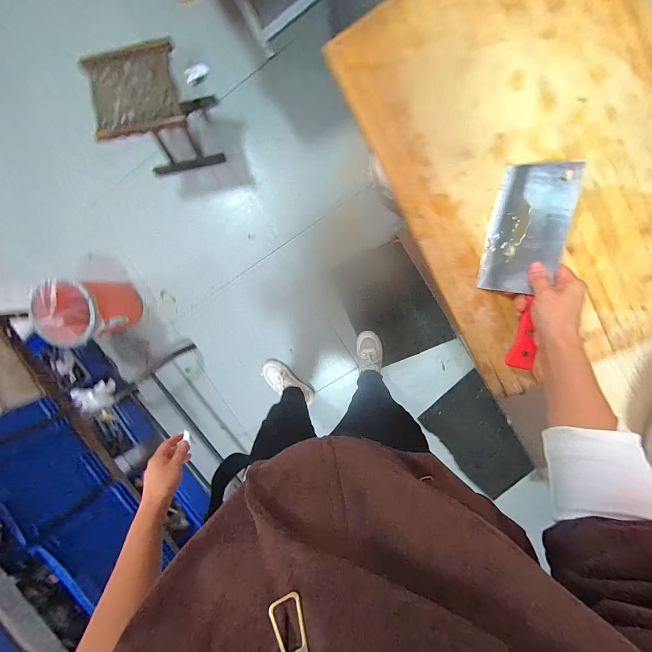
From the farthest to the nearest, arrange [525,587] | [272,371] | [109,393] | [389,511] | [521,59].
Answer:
1. [272,371]
2. [109,393]
3. [521,59]
4. [389,511]
5. [525,587]

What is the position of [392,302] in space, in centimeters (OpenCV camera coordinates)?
(27.0, -9.5, 118.0)

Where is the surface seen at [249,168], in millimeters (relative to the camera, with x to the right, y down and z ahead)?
(-304, -624, 1157)

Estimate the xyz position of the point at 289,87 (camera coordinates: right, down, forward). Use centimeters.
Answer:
(-14.1, -91.3, 111.7)

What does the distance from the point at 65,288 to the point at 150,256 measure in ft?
1.023

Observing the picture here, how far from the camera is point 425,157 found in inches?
16.07

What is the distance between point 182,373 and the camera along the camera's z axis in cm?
123.9

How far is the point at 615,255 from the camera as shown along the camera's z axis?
394mm

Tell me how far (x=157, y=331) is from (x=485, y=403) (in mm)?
1397

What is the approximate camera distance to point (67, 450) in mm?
990

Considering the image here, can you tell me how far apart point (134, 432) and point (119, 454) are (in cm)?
8.8

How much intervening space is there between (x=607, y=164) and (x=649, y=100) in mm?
77

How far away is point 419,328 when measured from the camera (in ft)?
3.851

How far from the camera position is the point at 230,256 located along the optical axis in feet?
3.984

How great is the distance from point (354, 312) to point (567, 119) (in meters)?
0.886

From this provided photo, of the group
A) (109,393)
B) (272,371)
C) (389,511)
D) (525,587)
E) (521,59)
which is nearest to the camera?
(525,587)

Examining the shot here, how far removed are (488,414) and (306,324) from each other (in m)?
0.809

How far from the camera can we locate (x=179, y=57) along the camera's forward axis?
3.486 ft

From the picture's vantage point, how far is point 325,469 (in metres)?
0.214

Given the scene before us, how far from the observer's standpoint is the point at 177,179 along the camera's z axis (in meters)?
1.217

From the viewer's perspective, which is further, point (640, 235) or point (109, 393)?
point (109, 393)

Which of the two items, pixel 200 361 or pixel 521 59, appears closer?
pixel 521 59

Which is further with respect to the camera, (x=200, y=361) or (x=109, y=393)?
(x=200, y=361)
